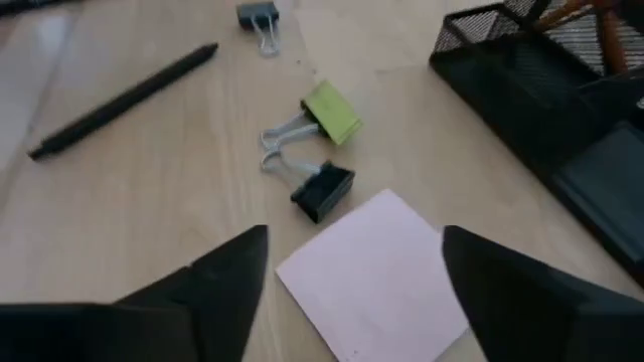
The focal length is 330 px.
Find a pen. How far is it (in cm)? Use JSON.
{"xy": [122, 100], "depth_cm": 21.6}
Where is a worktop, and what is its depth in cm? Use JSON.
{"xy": [132, 181], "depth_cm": 18.8}
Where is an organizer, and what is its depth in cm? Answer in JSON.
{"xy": [564, 121], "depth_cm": 20.3}
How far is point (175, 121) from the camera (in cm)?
21.5
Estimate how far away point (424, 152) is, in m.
0.206
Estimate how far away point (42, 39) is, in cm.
26.1
